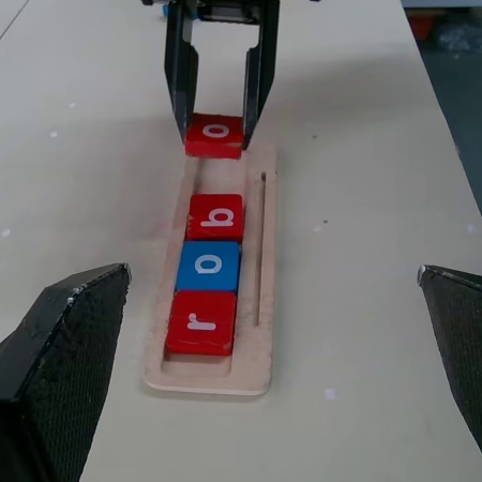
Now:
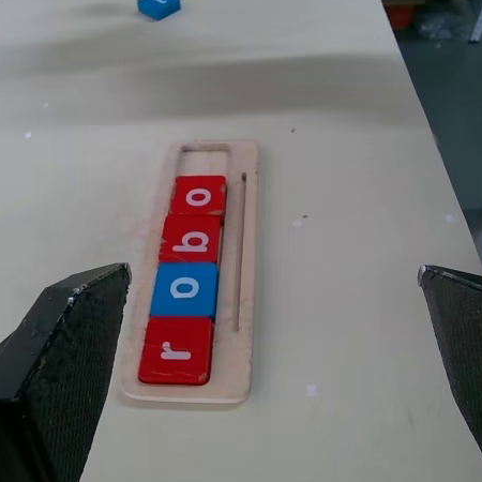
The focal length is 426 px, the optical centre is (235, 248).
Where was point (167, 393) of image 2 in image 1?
[188, 384]
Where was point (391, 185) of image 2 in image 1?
[411, 189]
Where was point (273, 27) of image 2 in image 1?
[296, 33]
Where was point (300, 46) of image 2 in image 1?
[322, 52]
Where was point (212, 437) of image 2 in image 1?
[231, 428]
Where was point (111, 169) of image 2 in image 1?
[136, 167]
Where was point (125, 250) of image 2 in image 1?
[149, 244]
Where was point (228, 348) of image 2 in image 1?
[248, 342]
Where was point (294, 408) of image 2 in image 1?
[312, 403]
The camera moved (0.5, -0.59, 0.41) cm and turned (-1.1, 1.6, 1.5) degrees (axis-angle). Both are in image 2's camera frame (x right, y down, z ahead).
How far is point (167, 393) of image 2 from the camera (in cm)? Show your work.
Same point in image 1: (188, 384)
Lens distortion: small
With the camera's turn undone = (188, 384) rotated by (1.1, -1.6, -1.5) degrees = (180, 377)
Parallax in y = 377 - 393 = -16 px
Pixels from centre = 377 - 248 = 129 px
Depth = (focal length · move down - pixels from centre · move ahead) / parallax = (426 · (-0.59) - 129 · 0.41) / (-16) = (-251.34 - 52.89) / (-16) = -304.23 / (-16) = 19.0 cm
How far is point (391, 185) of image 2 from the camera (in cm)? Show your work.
Same point in image 1: (411, 189)
Lens distortion: small
With the camera's turn undone = (411, 189) rotated by (1.1, -1.6, -1.5) degrees = (396, 177)
Parallax in y = 177 - 185 = -8 px, too small to triangulate
Estimated depth ≈ 25.2 cm
